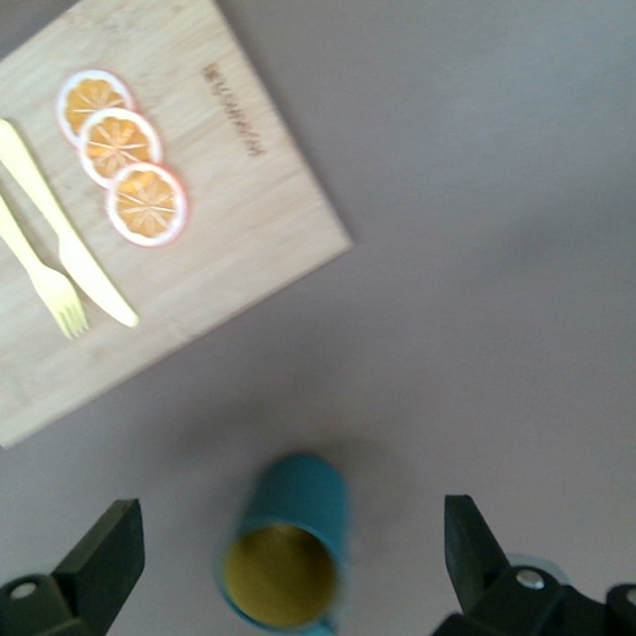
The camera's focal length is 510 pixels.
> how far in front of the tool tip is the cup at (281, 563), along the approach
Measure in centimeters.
Approx. 19.0 centimeters.
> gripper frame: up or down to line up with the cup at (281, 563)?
Down.
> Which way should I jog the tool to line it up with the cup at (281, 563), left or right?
Left.
